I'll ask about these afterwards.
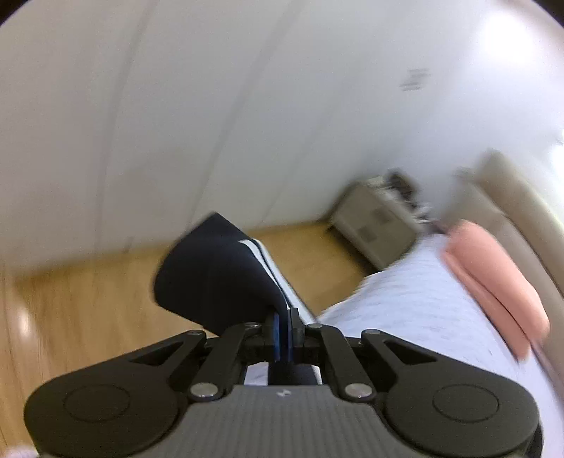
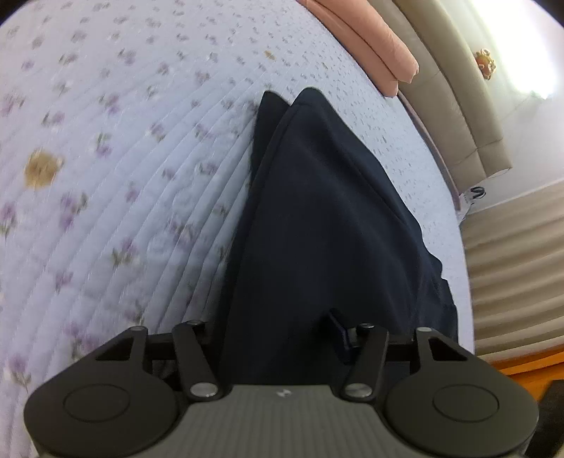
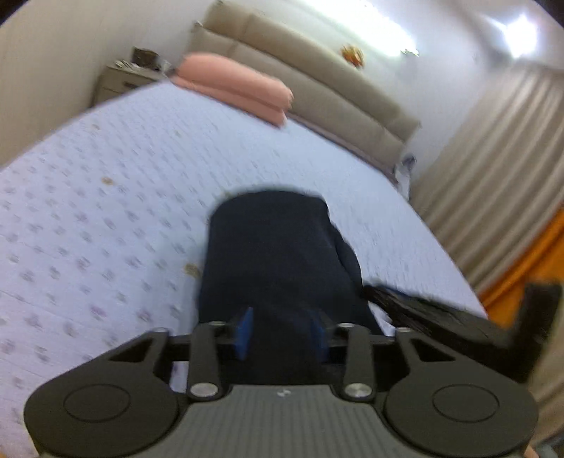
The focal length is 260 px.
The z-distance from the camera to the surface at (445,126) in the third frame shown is 2.08 meters.
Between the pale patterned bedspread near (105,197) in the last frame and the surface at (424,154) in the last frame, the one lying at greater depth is the surface at (424,154) in the last frame.
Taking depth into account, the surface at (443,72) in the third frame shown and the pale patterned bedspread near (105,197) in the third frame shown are 2.72 meters apart.
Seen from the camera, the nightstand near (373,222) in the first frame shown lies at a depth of 1.49 meters.
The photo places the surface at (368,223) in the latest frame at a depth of 0.85 meters.
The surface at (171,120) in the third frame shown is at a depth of 0.65 meters.
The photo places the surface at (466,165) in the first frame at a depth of 1.40 meters.
